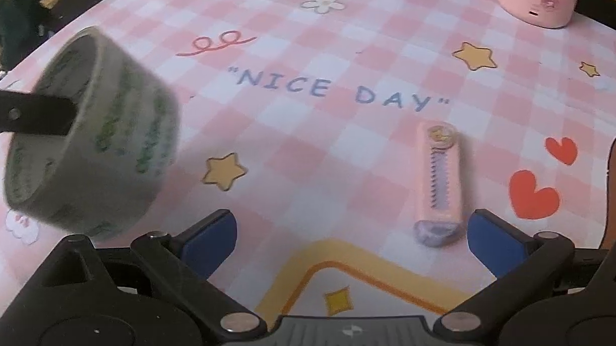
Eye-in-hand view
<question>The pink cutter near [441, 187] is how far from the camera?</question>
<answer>Its depth is about 19.3 cm.</answer>
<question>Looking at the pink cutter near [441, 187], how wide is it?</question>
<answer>Maybe 2.4 cm.</answer>
